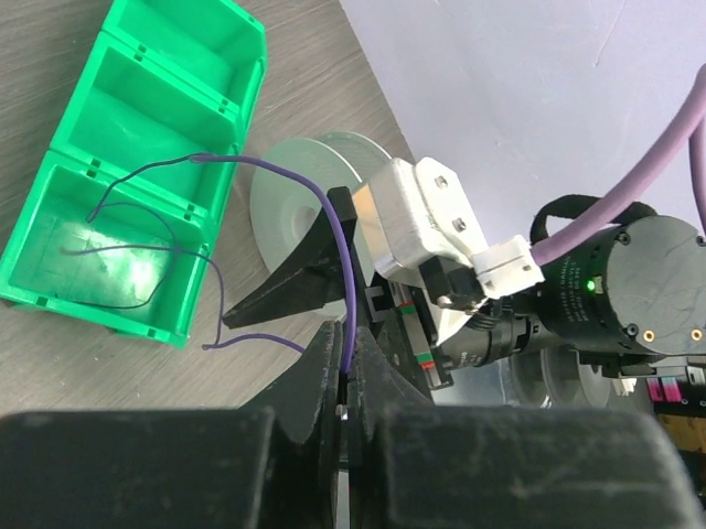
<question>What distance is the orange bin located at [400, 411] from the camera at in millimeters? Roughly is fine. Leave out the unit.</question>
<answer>Not in view</answer>
<question>Checking: how far is the green plastic bin located at [142, 116] from my camera right now in millimeters? Roughly is fine. Leave out the unit.</question>
<answer>506</answer>
